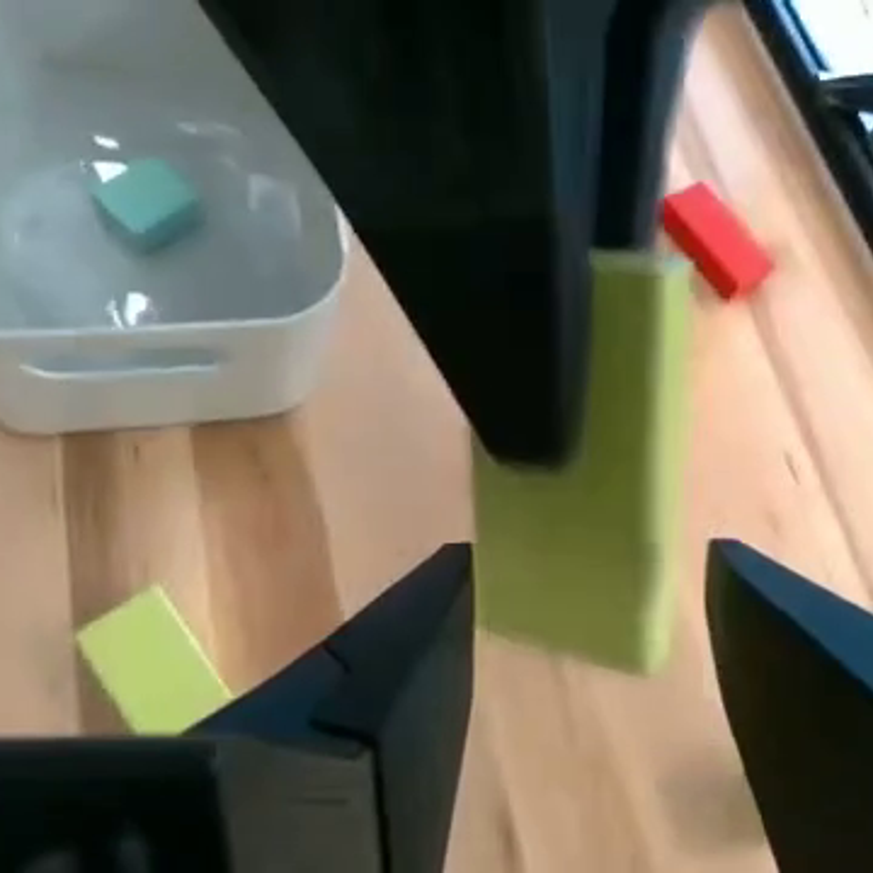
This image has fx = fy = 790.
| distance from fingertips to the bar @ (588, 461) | 0.017 meters |
